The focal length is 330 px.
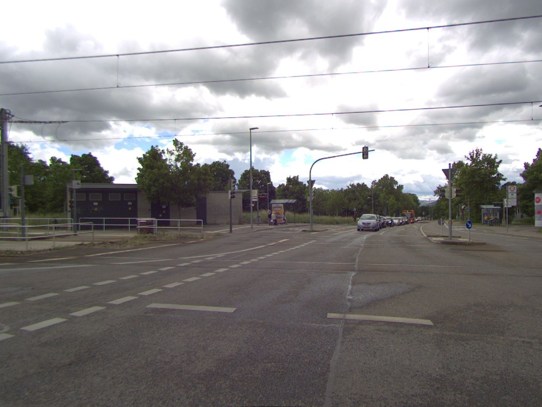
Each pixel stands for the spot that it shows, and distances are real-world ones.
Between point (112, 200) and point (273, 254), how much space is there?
2323 cm

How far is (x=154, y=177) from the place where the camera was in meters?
26.4

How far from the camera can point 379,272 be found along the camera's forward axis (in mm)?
8468

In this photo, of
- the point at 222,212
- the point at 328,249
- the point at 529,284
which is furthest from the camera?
the point at 222,212

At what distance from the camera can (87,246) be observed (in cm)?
1400

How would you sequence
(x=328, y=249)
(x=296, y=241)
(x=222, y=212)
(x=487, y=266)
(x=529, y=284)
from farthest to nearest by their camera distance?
(x=222, y=212) > (x=296, y=241) > (x=328, y=249) > (x=487, y=266) > (x=529, y=284)

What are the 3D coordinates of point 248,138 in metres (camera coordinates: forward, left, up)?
(27.60, 1.83, 5.11)

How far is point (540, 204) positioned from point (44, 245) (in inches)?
1788

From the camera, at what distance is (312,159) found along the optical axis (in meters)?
27.0

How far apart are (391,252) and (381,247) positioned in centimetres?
213

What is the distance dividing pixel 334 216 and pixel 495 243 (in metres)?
46.7

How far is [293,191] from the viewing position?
6466 centimetres

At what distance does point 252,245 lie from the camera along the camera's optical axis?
49.0 ft

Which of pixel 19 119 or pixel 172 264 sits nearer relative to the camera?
pixel 172 264

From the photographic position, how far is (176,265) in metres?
9.60

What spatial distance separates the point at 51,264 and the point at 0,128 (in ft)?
65.8

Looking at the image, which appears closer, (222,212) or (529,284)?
(529,284)

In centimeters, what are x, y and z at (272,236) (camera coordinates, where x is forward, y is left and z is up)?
(1911, -7, -180)

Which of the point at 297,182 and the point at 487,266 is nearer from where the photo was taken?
the point at 487,266

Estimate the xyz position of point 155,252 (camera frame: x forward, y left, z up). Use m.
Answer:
(12.15, 4.19, -1.71)

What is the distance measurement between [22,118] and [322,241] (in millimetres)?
18835

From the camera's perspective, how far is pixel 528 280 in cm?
746

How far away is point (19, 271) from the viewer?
336 inches
